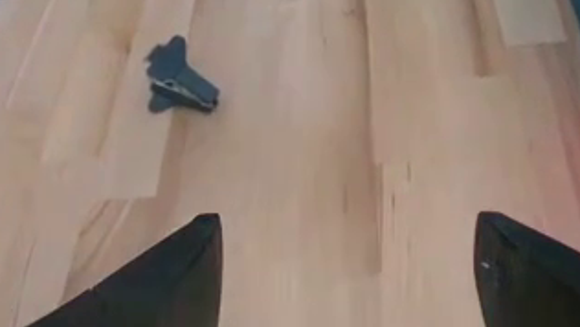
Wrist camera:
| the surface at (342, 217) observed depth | 35 centimeters |
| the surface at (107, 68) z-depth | 46 centimeters |
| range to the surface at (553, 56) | 39 centimeters |
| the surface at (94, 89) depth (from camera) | 45 centimeters |
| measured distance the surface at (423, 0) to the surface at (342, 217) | 19 centimeters |
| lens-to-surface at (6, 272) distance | 37 centimeters |
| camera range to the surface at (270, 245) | 35 centimeters |
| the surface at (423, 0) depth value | 44 centimeters |
